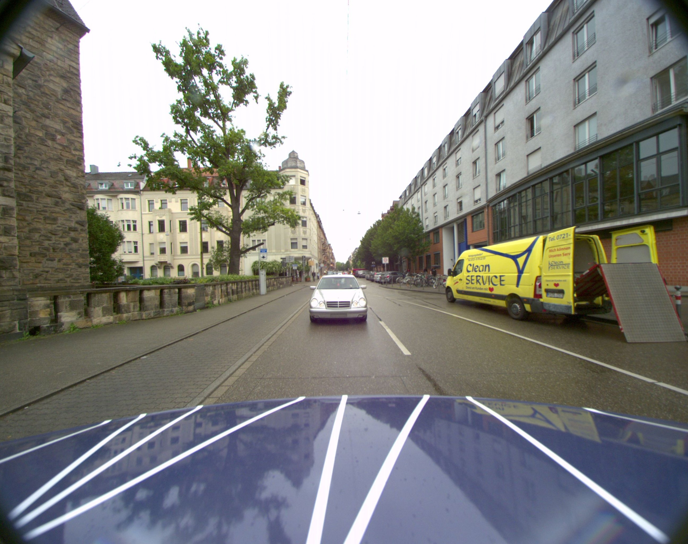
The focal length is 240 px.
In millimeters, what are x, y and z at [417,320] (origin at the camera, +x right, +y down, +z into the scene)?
(2395, 1531, 8056)

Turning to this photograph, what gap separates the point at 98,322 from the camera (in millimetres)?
6787

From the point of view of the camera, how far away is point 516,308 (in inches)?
287

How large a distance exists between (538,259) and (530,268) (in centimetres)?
30

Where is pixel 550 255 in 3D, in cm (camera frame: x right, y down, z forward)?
(519, -49, 612)

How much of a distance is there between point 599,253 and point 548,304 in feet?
7.21

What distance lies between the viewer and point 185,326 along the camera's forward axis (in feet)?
24.7

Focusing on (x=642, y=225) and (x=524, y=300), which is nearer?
(x=524, y=300)

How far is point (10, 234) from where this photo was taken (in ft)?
18.1

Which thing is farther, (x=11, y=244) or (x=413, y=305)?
(x=413, y=305)

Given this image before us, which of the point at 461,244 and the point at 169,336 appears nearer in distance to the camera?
the point at 169,336

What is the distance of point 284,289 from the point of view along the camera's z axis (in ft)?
73.7

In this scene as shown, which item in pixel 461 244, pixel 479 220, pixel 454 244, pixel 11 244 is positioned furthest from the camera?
pixel 454 244

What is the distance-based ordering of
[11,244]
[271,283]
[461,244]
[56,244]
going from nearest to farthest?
1. [11,244]
2. [56,244]
3. [271,283]
4. [461,244]

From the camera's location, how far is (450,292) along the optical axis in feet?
37.8

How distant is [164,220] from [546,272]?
48445 mm

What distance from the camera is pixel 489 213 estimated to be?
2282 centimetres

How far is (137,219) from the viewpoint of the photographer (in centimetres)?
3976

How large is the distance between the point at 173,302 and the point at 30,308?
3190mm

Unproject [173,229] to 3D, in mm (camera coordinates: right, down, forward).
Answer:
(-28309, -7359, 39869)

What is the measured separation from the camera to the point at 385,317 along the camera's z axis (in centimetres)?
880

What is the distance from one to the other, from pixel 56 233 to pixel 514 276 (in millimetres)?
15125

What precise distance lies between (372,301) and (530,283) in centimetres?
772
